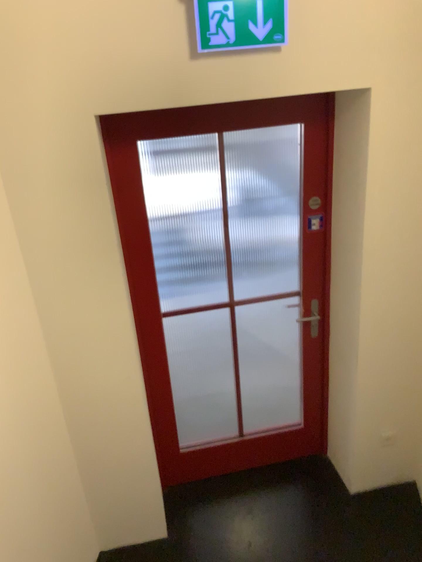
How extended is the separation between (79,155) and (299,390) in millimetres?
2405

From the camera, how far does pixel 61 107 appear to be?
161cm

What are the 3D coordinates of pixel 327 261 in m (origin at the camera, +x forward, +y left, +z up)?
(2.40, -0.59, 0.09)

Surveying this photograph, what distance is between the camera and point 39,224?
1743 millimetres

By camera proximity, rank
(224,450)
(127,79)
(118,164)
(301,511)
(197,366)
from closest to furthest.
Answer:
(127,79)
(118,164)
(301,511)
(224,450)
(197,366)

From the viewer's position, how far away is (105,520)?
2.36 meters

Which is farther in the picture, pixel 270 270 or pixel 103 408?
pixel 270 270

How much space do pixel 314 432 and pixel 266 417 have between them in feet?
1.87

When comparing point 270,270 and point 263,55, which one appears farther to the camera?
point 270,270

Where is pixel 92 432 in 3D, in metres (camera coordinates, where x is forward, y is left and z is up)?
(2.15, 0.54, -0.69)

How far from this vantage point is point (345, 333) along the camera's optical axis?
92.4 inches

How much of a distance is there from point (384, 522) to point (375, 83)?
2136mm

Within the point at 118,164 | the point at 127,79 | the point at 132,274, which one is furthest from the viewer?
the point at 132,274

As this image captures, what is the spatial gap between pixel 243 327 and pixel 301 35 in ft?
7.89

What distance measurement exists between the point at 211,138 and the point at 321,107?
0.51m

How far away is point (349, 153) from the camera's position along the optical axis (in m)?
2.00

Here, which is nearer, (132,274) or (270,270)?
(132,274)

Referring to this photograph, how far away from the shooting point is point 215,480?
2803 millimetres

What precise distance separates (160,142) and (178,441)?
5.97 feet

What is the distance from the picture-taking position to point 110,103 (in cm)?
162

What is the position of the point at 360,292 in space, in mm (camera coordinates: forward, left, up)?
(2137, -669, -57)

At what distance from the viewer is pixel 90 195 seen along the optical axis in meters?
1.74

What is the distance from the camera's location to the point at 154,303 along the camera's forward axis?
236 cm
